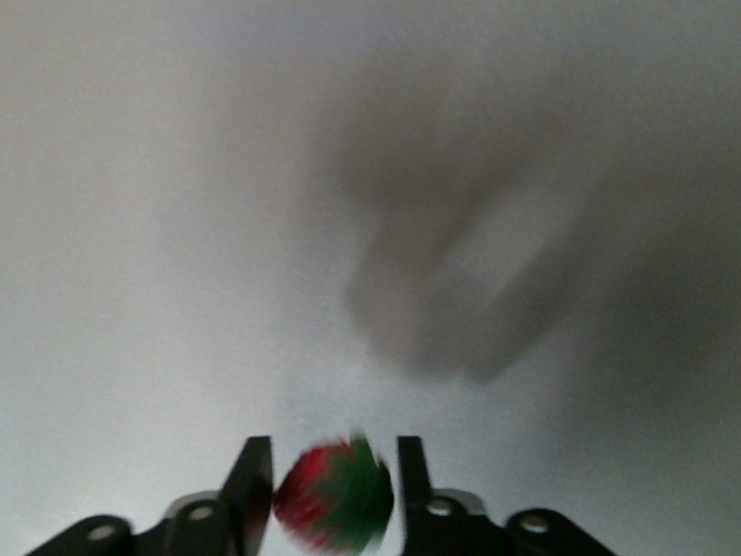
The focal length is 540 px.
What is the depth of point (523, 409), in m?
0.161
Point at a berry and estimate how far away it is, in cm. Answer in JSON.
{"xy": [334, 500], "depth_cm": 14.0}
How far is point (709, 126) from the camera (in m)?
0.108
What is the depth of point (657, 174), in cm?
11.6
